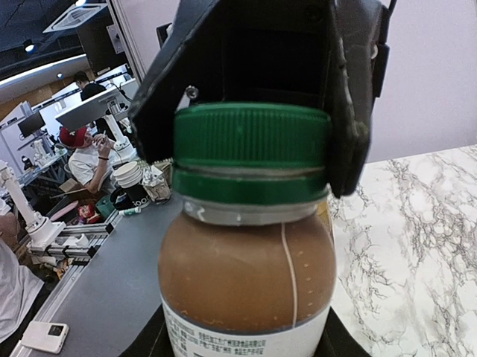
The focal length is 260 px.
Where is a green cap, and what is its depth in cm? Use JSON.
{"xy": [219, 135], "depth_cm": 5.1}
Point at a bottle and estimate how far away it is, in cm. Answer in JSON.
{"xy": [247, 263], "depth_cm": 5.2}
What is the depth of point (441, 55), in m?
0.487
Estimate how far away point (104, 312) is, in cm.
46.3
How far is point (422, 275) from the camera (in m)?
0.320
